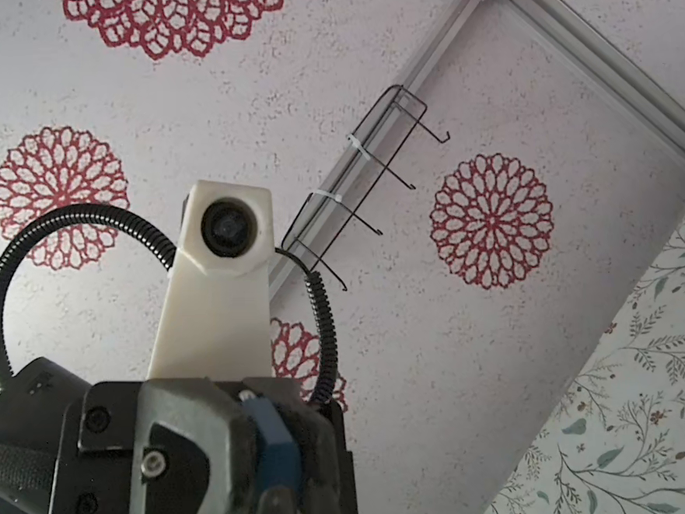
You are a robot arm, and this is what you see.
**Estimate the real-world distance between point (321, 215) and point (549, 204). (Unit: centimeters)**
I'd say 31.7 centimeters.

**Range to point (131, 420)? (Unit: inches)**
About 6.7 inches.

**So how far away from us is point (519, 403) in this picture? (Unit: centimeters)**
Roughly 74.9 centimeters.

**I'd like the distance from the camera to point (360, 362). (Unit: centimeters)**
It's roughly 71.0 centimeters from the lens.

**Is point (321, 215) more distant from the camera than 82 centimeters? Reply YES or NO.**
NO

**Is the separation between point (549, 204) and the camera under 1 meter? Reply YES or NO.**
YES

